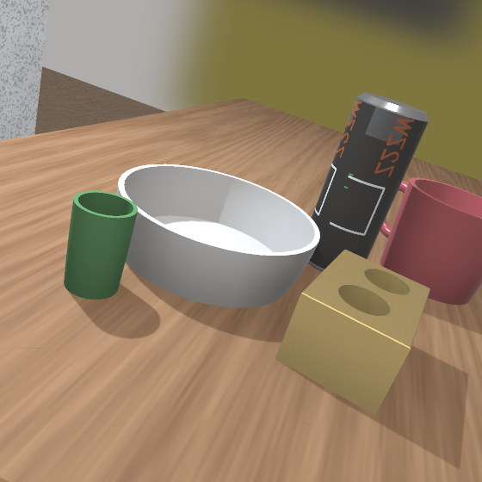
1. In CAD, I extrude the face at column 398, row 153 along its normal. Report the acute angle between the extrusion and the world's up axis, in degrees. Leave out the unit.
90
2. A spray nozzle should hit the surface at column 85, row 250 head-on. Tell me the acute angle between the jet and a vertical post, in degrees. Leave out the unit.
88
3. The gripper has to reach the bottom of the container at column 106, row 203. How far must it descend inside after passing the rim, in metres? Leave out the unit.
0.05
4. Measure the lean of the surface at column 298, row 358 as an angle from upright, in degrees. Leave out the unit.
0
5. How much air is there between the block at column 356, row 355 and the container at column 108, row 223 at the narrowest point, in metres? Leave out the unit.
0.09
